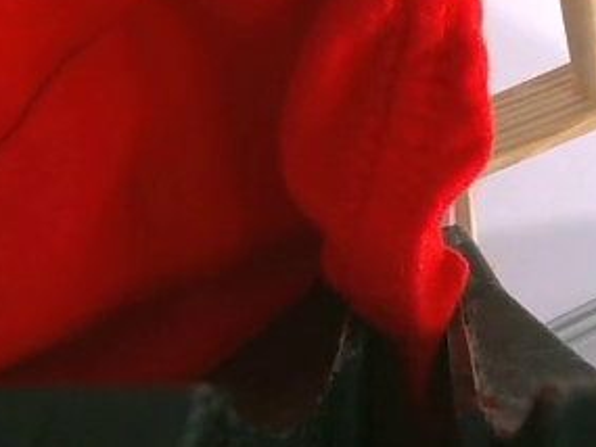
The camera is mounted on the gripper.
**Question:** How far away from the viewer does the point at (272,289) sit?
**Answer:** about 14.4 centimeters

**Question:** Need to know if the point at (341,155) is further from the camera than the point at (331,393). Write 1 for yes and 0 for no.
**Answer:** 1

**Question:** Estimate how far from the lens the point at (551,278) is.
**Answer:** about 97.4 centimeters

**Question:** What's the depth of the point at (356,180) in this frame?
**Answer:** about 10.7 centimeters

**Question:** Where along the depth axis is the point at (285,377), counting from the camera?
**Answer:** about 8.5 centimeters

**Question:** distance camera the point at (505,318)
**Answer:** about 9.9 centimeters

